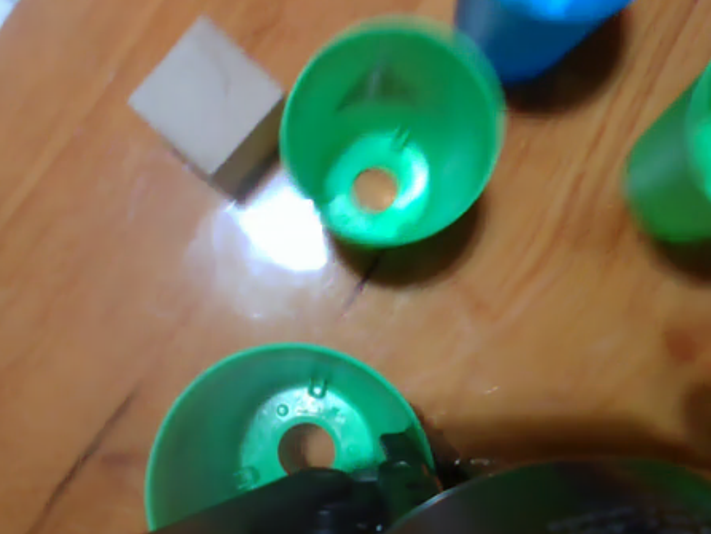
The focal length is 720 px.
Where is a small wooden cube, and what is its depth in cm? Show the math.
Location: (208, 98)
Endpoints: (163, 59), (269, 155)
Size in the image = √((269 - 163)² + (155 - 59)²) = 143 px
Actual size ≈ 6.5 cm
Depth = focal length × actual size / size in the image = 720 × 6.5 / 143 = 32.7 cm
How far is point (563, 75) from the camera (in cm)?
33.9
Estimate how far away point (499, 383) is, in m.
0.34
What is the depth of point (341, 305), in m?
0.34
